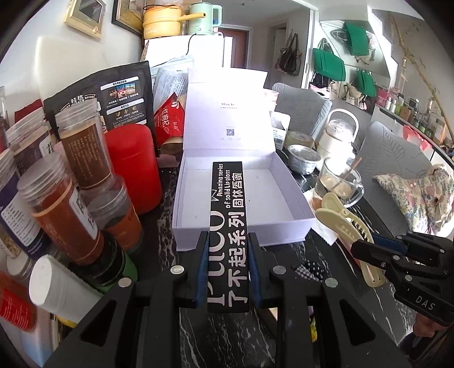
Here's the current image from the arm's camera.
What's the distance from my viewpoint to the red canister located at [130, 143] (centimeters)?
22.6

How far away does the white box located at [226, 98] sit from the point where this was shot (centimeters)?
42.6

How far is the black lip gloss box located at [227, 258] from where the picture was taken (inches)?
4.0

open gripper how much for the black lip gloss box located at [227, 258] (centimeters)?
2.5

